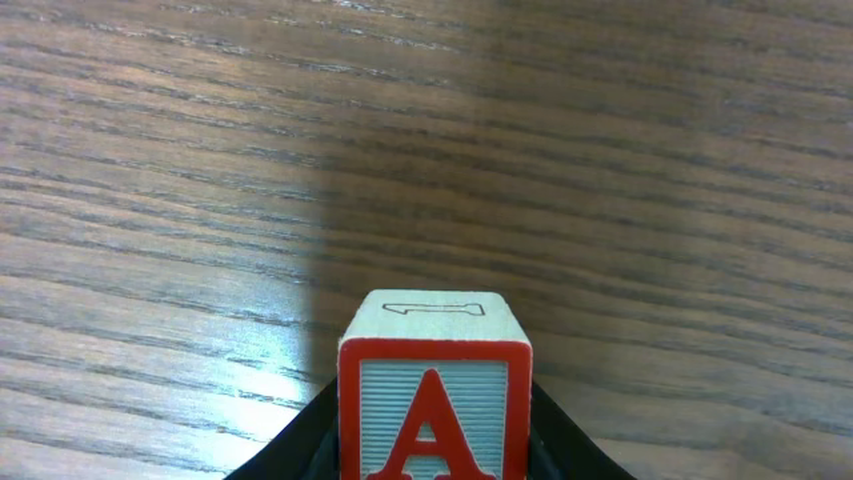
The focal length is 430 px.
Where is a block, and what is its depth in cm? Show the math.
Location: (433, 348)
Edges: (339, 384), (529, 384)
Size in the image = 529 - 339 = 190 px
Real size ~ 2.9 cm
Depth = focal length * real size / size in the image = 430 * 2.9 / 190 = 6.6 cm
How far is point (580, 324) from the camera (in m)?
0.096
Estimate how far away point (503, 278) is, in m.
0.095
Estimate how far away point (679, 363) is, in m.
0.098
